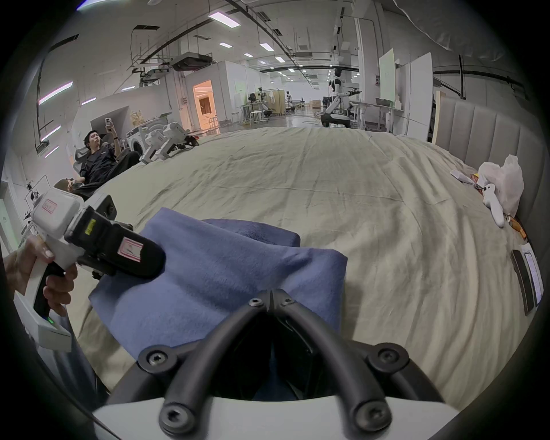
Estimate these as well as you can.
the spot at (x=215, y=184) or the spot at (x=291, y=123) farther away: the spot at (x=291, y=123)
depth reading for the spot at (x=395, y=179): 0.287m
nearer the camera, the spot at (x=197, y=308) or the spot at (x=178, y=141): the spot at (x=197, y=308)
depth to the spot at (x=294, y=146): 0.491m
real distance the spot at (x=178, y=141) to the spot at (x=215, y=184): 0.641m
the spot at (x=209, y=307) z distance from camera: 0.110m
